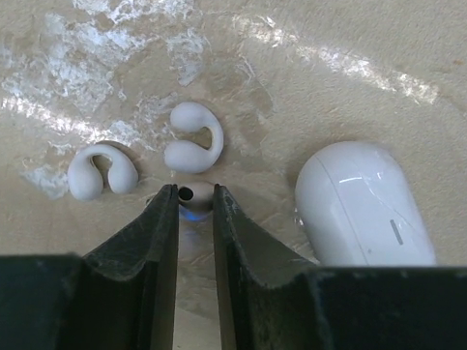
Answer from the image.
Input: Estimate the distance between the fingertips and the white pod near (86, 183).
Output: About 1.8 in
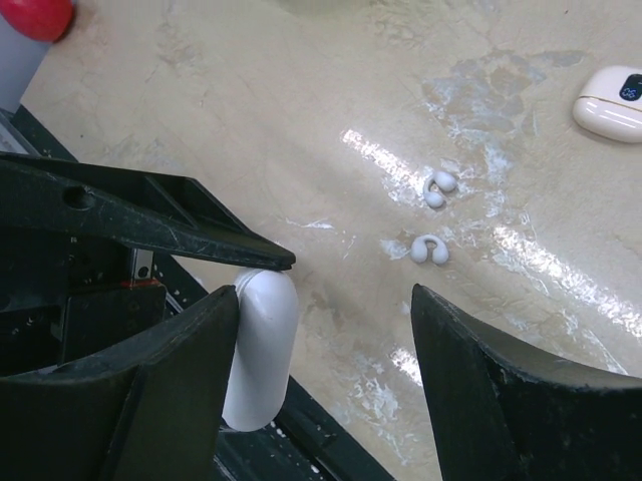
Input: Estimate the distance between the fingertips and the tiny white plastic earbud near (417, 250).
Output: About 6.5 in
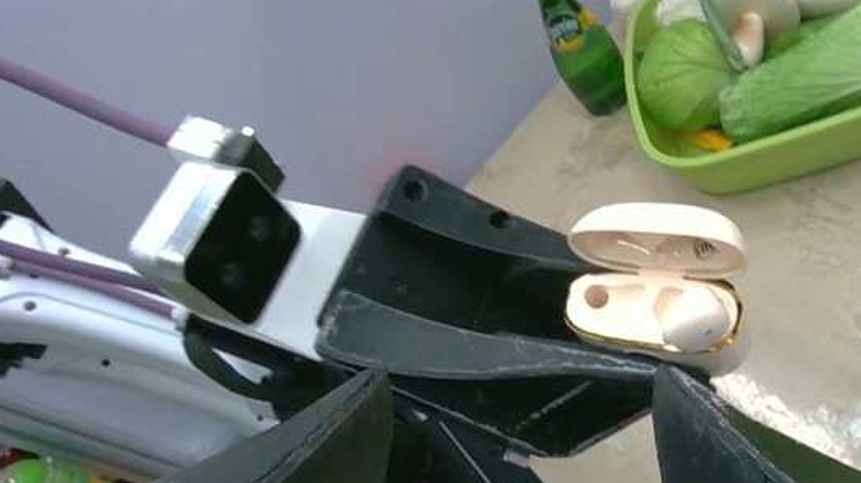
Input: Estimate the distance between the fingertips and the cream charging case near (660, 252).
Output: About 2.5 in
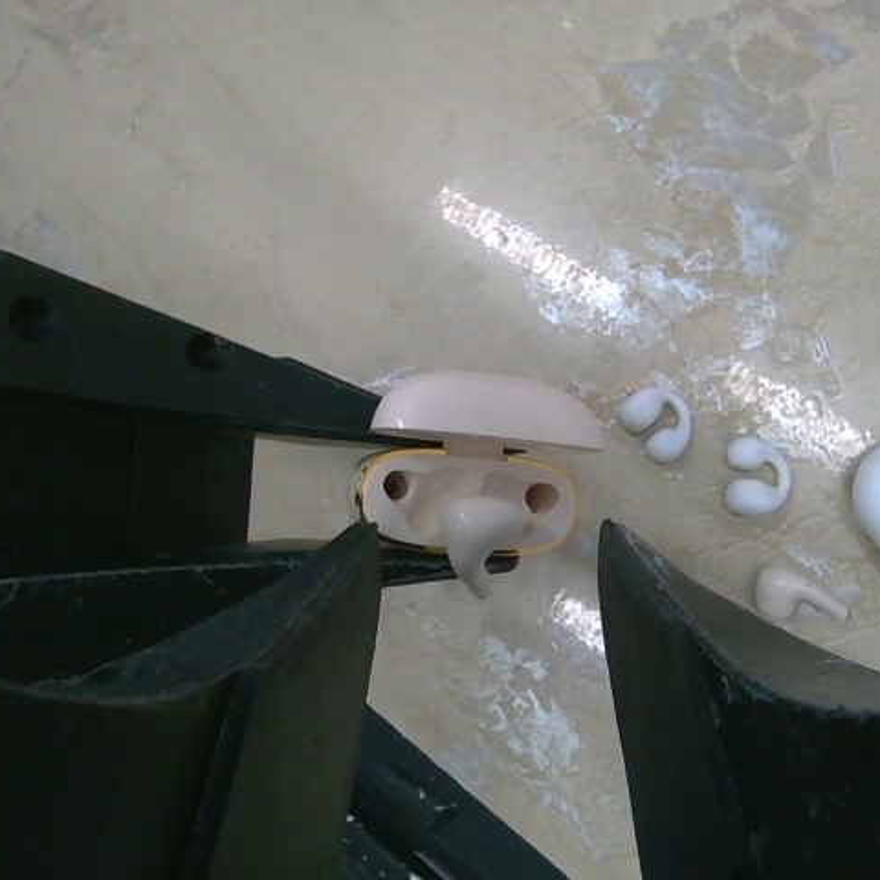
Input: Estimate the distance between the fingertips and the small cream earbud near (781, 591).
Output: About 5.6 in
